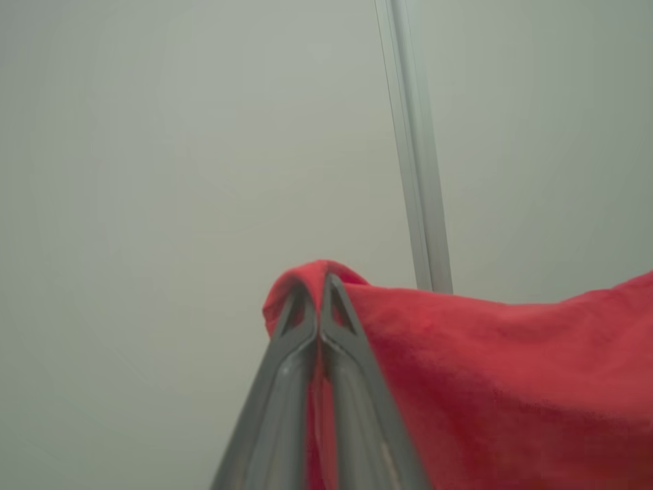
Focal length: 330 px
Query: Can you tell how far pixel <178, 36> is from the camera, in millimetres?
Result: 413
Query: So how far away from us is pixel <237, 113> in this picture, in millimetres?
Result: 450
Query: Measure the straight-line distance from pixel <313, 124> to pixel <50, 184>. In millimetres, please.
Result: 339
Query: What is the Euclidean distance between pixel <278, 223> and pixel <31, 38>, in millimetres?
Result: 360
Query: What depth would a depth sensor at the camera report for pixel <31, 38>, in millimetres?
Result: 373
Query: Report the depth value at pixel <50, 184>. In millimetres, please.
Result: 388
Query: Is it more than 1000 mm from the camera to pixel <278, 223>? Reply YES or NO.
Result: NO
